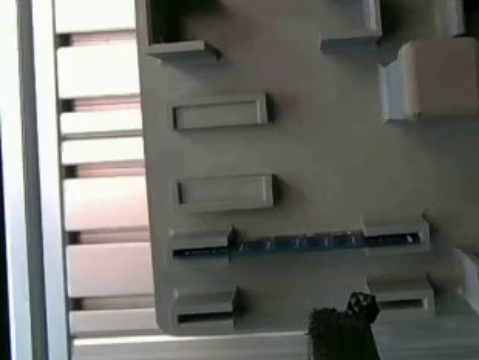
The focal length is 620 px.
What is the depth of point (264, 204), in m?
0.346
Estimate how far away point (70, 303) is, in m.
0.367
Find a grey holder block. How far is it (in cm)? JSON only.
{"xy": [434, 81], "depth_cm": 22.0}
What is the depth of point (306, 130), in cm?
35.8
